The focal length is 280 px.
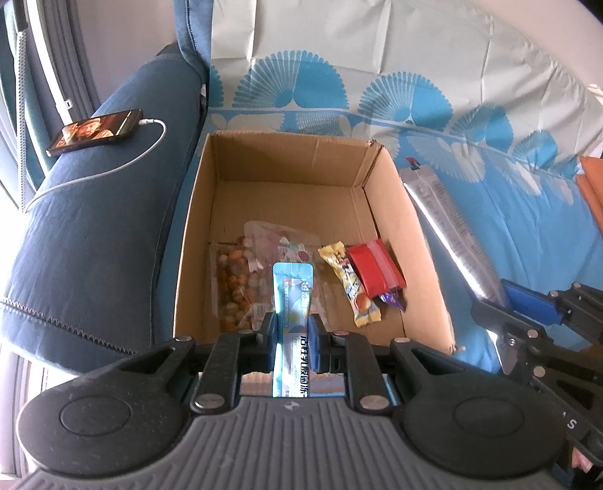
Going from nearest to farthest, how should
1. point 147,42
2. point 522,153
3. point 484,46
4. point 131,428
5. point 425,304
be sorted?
point 131,428 → point 425,304 → point 484,46 → point 147,42 → point 522,153

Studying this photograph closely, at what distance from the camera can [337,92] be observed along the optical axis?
0.60m

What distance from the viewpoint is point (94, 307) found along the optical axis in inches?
9.10

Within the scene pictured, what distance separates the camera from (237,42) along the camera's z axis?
0.50 metres

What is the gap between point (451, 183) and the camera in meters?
0.59

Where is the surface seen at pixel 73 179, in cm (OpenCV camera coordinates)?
(-28.0, -9.1, 26.7)

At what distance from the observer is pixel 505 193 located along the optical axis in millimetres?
607

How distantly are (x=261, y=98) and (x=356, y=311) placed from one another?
1.736ft

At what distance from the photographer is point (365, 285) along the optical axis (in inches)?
14.28

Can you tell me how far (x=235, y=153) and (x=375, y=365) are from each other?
0.41 m

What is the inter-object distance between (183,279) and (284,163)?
27.1 centimetres

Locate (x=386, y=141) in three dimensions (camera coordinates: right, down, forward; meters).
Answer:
(0.228, -0.270, 0.628)

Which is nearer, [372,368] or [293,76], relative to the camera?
[372,368]

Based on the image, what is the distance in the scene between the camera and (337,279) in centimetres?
39.3

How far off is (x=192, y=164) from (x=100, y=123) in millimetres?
213

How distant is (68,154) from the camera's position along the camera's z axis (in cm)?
29.3

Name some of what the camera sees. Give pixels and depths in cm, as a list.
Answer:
- red packet [375, 269]: 37.2 cm
- small purple candy [392, 300]: 35.6 cm
- yellow wrapped snack [352, 287]: 36.1 cm
- blue patterned sheet [509, 233]: 52.6 cm
- light blue stick pack [292, 298]: 16.0 cm
- cardboard box [279, 162]: 44.7 cm

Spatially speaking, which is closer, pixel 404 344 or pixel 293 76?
pixel 404 344
